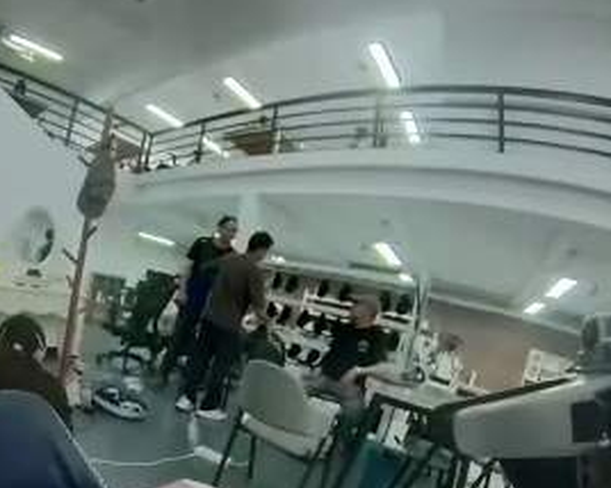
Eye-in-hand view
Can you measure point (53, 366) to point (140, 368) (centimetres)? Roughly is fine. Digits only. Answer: 110
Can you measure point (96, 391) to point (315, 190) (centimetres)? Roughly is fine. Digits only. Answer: 319
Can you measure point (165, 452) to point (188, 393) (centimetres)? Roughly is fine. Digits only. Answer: 97
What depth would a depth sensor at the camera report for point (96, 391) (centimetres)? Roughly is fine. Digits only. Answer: 206
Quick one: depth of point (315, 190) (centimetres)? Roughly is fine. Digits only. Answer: 424
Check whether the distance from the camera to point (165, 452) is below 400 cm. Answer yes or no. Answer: Yes
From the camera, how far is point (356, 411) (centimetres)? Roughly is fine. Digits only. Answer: 230
